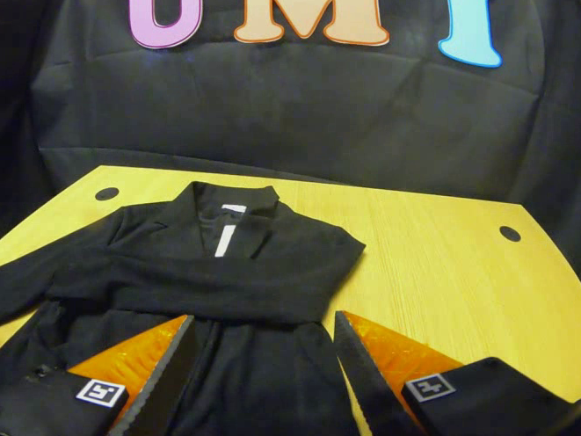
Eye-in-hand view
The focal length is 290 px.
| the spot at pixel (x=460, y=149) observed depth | 58.3 centimetres |
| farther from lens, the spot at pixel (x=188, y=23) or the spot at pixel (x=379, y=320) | The spot at pixel (x=188, y=23) |
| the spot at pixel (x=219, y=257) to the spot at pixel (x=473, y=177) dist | 62.0 centimetres |
